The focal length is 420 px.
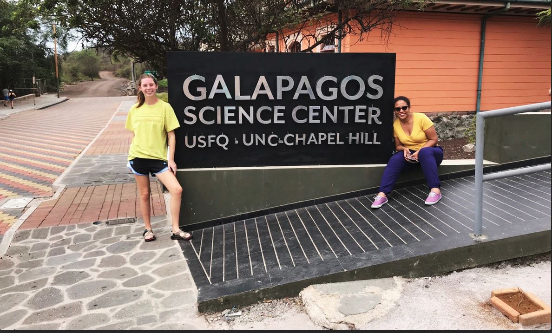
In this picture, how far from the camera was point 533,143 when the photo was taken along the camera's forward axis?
5.40 m

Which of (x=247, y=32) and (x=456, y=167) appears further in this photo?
(x=247, y=32)

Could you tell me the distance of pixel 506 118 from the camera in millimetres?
5418

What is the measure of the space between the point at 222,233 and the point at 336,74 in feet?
7.63

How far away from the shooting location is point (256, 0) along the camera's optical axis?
6.32m

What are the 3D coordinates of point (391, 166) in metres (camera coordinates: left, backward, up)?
(-1.35, -4.88, 0.00)

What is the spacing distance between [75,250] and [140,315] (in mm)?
1832

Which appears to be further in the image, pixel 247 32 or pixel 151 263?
pixel 247 32

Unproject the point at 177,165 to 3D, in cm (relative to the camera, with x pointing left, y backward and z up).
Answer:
(118, -501, 2)

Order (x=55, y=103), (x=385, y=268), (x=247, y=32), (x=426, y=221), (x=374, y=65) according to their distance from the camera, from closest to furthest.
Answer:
1. (x=385, y=268)
2. (x=426, y=221)
3. (x=374, y=65)
4. (x=247, y=32)
5. (x=55, y=103)

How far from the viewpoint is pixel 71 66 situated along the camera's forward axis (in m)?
56.8

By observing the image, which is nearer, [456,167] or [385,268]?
[385,268]

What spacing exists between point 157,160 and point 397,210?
2.67 m

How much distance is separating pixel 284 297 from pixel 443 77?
329 inches

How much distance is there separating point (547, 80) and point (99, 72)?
2782 inches

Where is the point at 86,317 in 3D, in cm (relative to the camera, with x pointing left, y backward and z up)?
(149, -329, -118)

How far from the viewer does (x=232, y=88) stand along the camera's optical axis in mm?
4965

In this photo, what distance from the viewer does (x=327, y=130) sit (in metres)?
5.19

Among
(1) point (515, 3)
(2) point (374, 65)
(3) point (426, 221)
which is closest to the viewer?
(3) point (426, 221)

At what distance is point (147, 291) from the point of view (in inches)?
144

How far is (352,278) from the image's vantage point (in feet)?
11.4

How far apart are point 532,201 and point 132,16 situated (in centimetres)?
575

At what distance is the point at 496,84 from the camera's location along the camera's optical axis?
10516 mm
